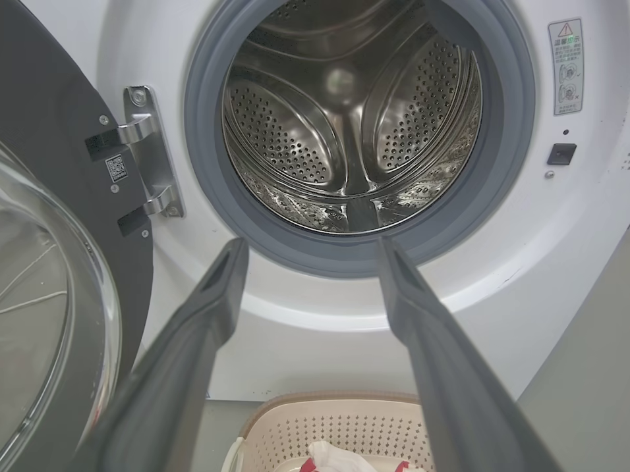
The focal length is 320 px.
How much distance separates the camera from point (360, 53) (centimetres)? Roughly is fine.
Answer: 62 cm.
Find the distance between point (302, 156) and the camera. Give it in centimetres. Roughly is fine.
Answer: 74 cm.
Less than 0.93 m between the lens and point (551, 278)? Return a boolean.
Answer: True
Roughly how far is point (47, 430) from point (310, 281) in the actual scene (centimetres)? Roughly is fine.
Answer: 29 cm.
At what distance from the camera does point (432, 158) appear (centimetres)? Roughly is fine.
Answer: 72 cm.
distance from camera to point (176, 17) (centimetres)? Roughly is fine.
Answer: 26 cm.
